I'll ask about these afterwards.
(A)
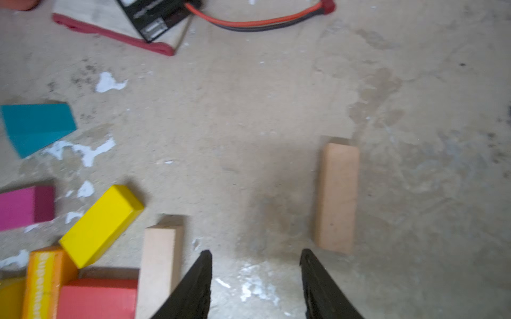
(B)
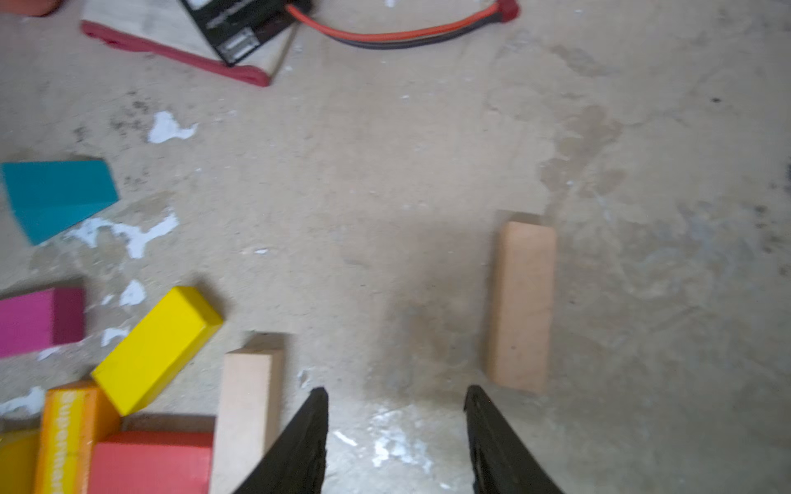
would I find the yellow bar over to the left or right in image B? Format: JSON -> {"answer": "left"}
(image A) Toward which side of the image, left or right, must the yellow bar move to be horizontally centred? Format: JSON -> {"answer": "right"}
